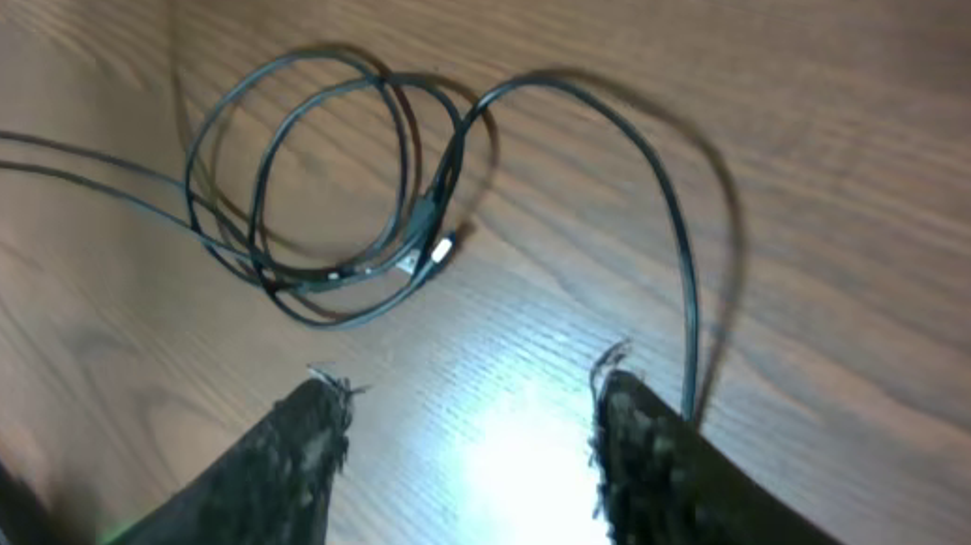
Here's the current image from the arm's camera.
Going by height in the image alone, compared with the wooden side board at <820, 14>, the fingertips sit lower.
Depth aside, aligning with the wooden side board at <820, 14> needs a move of 14.0 cm to the right and 4.6 cm up.
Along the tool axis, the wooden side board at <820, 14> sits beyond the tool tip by 17.0 cm.
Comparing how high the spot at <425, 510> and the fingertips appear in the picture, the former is lower.
